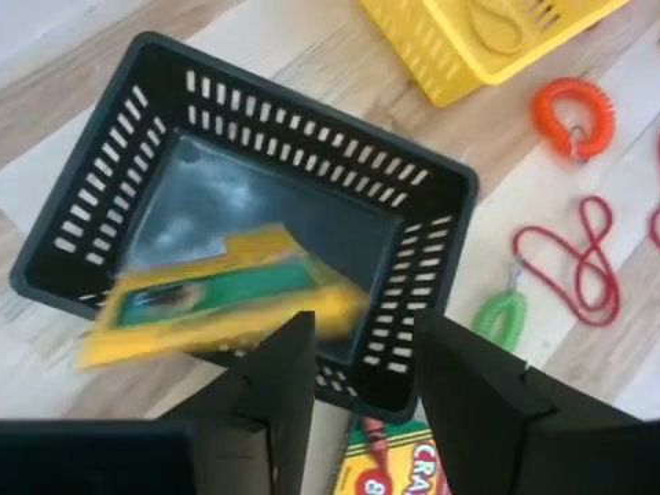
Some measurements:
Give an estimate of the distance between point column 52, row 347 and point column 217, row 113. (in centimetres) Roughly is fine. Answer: 13 cm
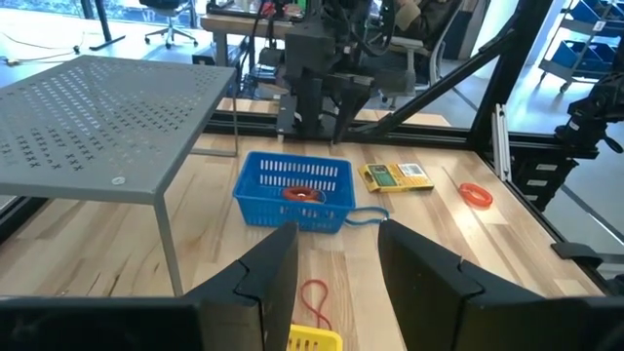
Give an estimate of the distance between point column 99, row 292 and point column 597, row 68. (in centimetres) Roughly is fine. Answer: 489 cm
